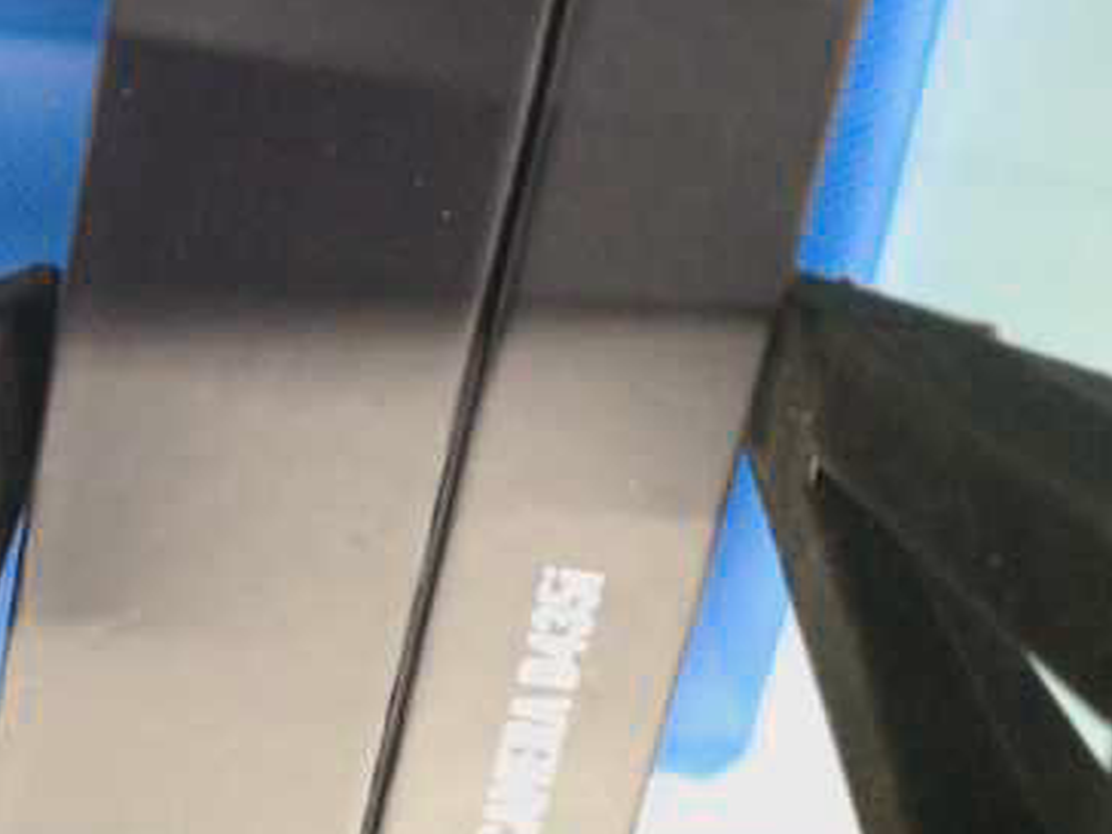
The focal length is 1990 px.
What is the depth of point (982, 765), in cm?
12.0
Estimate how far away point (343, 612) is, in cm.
15.2
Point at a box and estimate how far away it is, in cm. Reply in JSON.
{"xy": [435, 65], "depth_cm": 13.7}
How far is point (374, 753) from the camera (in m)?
0.16
